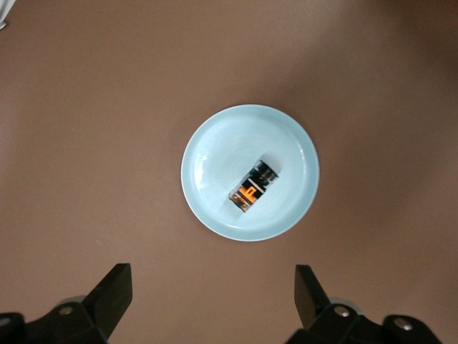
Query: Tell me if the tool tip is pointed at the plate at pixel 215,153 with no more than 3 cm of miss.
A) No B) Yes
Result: A) No
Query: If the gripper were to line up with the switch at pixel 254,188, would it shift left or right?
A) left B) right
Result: B) right
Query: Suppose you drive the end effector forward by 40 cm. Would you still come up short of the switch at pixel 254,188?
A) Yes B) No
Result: B) No
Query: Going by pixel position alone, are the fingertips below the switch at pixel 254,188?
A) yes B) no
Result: A) yes
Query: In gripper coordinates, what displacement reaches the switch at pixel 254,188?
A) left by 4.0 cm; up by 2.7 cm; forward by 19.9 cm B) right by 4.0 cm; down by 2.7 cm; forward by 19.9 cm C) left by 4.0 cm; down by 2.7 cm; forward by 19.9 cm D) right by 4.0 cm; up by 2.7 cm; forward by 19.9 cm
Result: D) right by 4.0 cm; up by 2.7 cm; forward by 19.9 cm
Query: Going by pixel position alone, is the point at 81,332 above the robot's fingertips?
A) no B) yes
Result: A) no
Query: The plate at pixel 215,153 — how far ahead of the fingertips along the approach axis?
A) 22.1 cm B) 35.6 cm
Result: A) 22.1 cm
